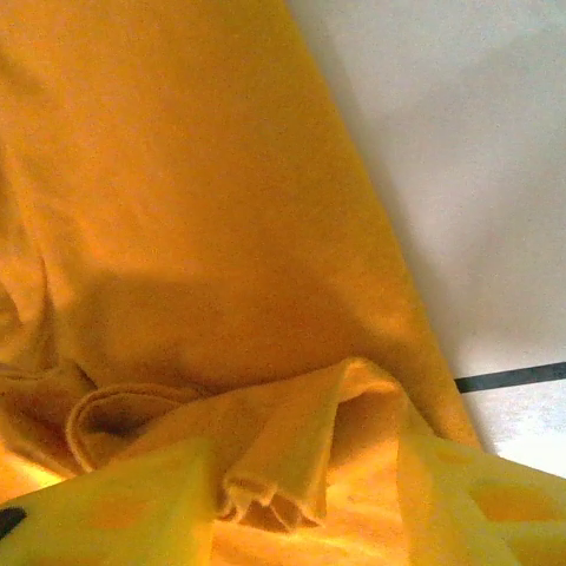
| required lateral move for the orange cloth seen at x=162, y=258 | left |
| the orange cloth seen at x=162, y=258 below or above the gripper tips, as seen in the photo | above |
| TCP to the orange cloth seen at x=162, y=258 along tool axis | 42 mm |
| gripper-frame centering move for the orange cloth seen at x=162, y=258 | left by 37 mm, up by 26 mm |
